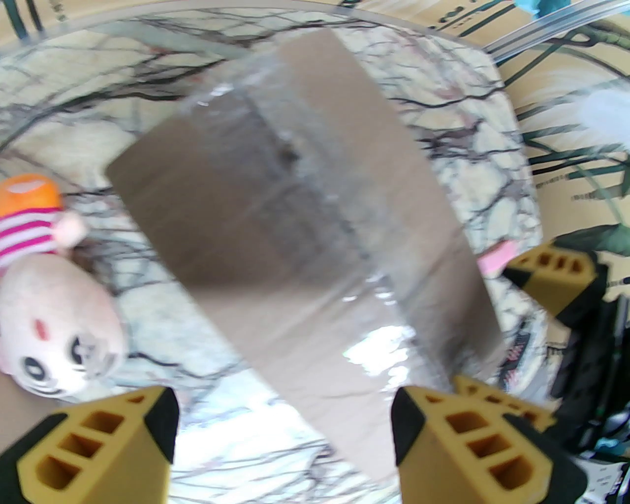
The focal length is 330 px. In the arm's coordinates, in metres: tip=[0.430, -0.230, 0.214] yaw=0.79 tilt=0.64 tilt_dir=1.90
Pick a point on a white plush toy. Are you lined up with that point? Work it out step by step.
White plush toy: pixel (62, 336)
Where the gripper would land if lowered straight down: (237, 360)
Error right in the picture ≈ -0.098 m
Error up in the picture ≈ -0.006 m (measured parallel to the ground, though from here the point appears above the landing spot)
Picture right, in the arm's axes = (cos(yaw), sin(yaw)) = (cos(0.79), sin(0.79)) = (0.704, 0.710)
Picture up, in the arm's axes = (-sin(yaw), cos(yaw)) = (-0.710, 0.704)
Move = error right × picture right + error up × picture up = -0.098 × (0.704, 0.710) + (-0.006) × (-0.710, 0.704) = (-0.065, -0.074) m
New position = tip + move = (0.430, -0.230) + (-0.065, -0.074) = (0.365, -0.304) m
Length of the move = √((-0.065)² + (-0.074)²) = 0.098 m
Lined up (within 0.02 m)? 0.098 ≥ 0.02, so no
